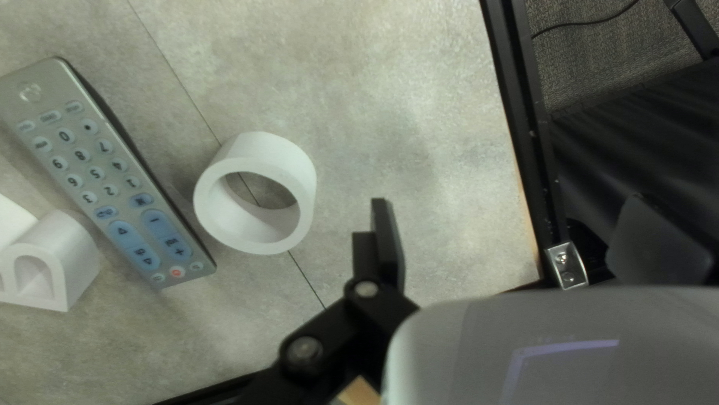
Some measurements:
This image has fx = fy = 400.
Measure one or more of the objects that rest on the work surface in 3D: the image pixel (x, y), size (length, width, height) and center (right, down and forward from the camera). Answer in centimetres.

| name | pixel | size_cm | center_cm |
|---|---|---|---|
| white plastic part | [239, 224] | [6.3, 6.1, 4.1] | [-5.9, -0.8, 24.0] |

